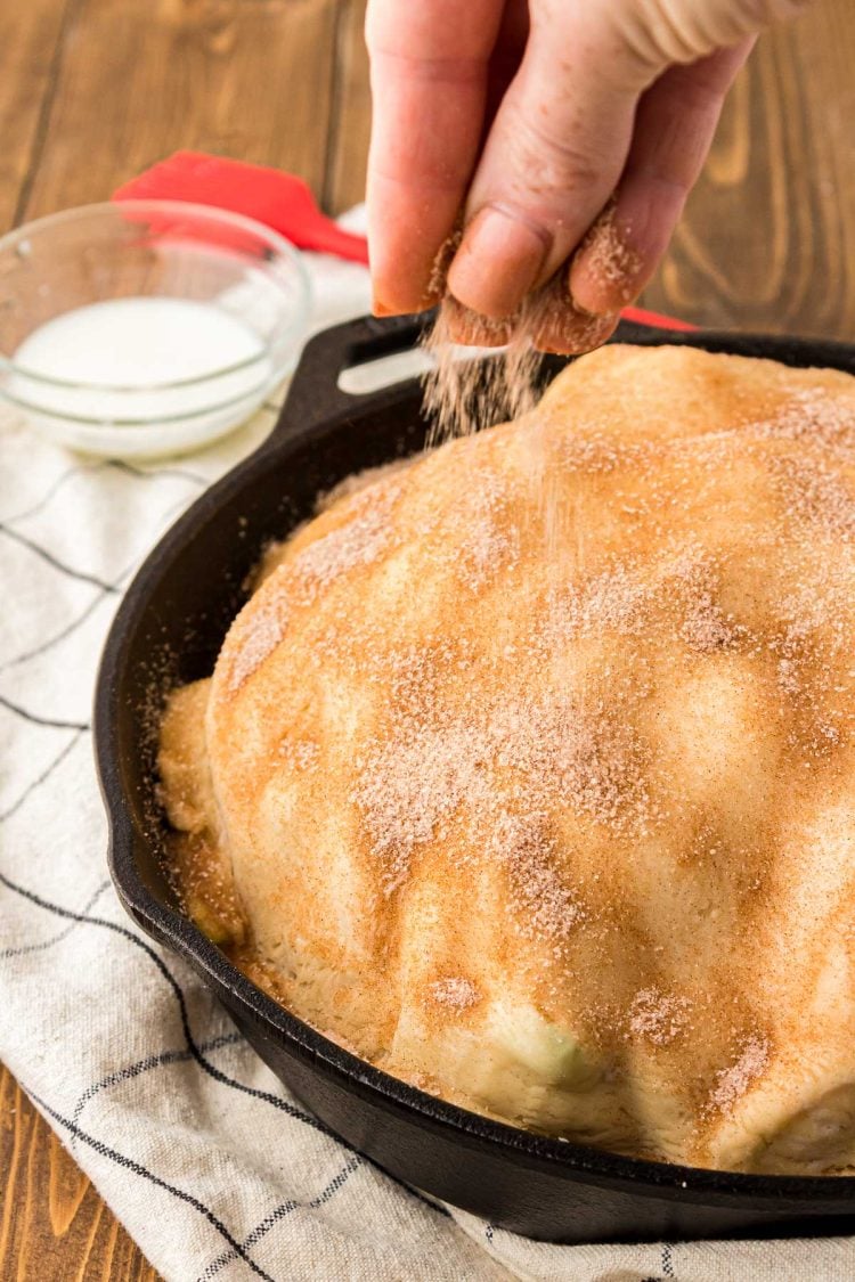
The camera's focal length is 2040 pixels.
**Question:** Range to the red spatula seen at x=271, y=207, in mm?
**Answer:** 692 mm

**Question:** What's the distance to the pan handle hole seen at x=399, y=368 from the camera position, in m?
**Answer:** 0.620 m

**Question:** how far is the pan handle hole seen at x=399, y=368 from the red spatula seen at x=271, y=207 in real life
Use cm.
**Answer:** 10.6 cm

